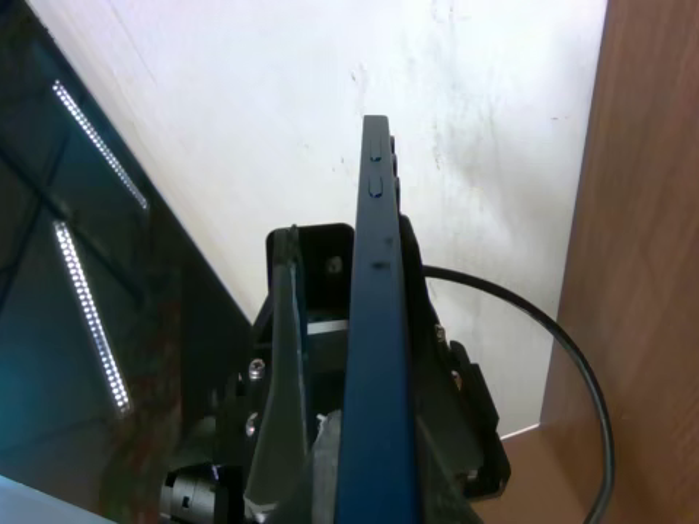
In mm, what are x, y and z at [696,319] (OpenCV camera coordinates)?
(276, 46, 353)

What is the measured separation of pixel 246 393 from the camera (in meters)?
0.177

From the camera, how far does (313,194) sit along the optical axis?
0.429 m

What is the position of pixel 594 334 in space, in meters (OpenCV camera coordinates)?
(0.296, 0.087, 0.546)

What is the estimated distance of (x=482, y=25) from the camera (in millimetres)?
345

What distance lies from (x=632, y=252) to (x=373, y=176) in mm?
370

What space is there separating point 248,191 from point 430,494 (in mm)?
379

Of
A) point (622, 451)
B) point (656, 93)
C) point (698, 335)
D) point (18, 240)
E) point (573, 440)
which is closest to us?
point (656, 93)

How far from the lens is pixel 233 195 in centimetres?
41.6

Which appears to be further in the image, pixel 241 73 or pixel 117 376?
pixel 117 376

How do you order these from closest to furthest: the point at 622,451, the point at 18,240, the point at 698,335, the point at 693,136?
the point at 693,136 < the point at 698,335 < the point at 622,451 < the point at 18,240

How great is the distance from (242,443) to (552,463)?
846mm

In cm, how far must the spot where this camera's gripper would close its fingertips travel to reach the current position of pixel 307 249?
14.2

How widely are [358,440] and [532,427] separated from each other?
96.8cm

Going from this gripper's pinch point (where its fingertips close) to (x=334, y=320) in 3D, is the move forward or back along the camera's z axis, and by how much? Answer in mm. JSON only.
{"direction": "forward", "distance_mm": 127}

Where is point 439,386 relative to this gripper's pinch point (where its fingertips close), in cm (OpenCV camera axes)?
(1.8, 0.1, 3.9)

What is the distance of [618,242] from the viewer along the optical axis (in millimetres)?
434

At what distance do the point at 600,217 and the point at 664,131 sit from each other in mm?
136

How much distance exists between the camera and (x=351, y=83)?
0.360 metres

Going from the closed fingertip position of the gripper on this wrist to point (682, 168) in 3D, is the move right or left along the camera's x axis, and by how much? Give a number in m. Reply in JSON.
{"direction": "right", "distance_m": 0.232}

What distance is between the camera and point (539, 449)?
0.875 m

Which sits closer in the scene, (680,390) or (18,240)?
(680,390)

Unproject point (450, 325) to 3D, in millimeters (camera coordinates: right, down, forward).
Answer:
(136, 84, 624)

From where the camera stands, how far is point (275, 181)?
0.412m

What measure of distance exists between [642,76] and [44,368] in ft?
2.908

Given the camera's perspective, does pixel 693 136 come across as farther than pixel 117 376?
No

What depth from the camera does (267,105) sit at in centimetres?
36.1
